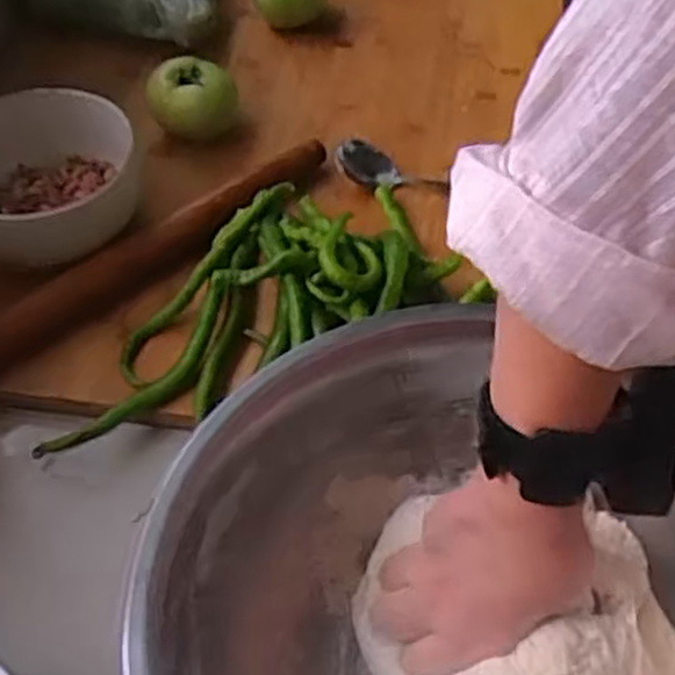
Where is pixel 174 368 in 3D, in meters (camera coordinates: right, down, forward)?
(-0.102, 0.020, 0.562)

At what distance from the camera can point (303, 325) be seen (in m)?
0.551

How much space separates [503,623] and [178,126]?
480 millimetres

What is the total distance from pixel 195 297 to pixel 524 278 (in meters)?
0.354

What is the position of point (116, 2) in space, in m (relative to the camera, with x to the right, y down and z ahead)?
(-0.195, -0.298, 0.789)

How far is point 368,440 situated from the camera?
51.5cm

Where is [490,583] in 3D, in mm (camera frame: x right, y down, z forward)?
(73, 117, 411)

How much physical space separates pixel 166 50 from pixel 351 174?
0.782ft

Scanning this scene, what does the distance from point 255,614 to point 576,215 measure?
0.946 ft

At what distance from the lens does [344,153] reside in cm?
68.4

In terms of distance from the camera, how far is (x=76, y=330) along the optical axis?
0.605 m

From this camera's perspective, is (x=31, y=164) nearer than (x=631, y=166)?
No

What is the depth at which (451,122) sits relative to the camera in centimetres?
75.8

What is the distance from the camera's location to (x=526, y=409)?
1.128ft

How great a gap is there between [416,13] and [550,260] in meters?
0.628

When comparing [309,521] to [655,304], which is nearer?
[655,304]

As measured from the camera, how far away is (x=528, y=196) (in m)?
0.290

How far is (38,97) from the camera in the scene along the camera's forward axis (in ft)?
2.136

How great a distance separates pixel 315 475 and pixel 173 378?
4.67 inches

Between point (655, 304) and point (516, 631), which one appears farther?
point (516, 631)

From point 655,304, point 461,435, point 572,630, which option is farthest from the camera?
point 461,435

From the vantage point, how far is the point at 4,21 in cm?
75.2

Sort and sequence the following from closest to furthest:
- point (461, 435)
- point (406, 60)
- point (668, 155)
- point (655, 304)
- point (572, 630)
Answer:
point (668, 155) < point (655, 304) < point (572, 630) < point (461, 435) < point (406, 60)
